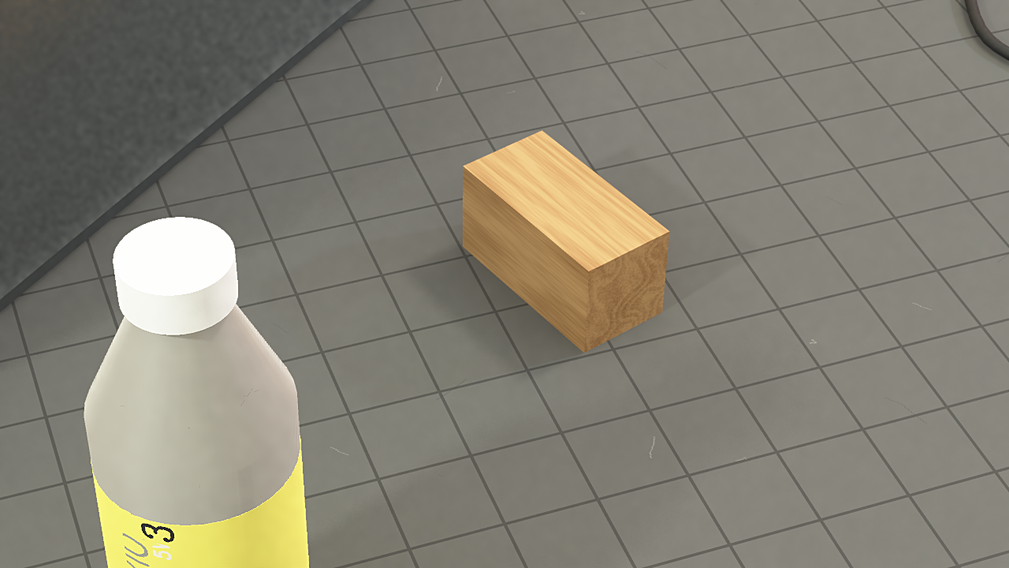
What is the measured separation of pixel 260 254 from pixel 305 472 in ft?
0.376

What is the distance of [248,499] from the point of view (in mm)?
543

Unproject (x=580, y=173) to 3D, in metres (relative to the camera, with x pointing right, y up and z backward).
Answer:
(0.028, 0.040, -0.757)

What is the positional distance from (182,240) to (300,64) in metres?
0.358

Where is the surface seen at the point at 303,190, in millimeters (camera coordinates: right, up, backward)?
(-78, 36, -808)

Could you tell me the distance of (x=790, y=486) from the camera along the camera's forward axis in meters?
0.694

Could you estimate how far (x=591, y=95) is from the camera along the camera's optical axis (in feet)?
2.816

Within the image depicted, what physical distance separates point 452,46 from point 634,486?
0.861ft

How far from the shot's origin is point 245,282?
30.19 inches

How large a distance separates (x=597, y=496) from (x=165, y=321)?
0.718ft

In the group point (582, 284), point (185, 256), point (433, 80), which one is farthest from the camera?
point (433, 80)

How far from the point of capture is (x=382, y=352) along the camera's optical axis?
740mm

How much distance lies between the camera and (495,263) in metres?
0.768

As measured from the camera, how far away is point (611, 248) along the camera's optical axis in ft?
2.380

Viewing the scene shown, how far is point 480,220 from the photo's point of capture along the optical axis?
76.5cm

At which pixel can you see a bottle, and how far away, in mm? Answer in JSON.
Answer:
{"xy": [193, 415], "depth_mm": 526}

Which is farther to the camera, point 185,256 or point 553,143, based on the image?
point 553,143

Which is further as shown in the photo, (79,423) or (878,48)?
(878,48)
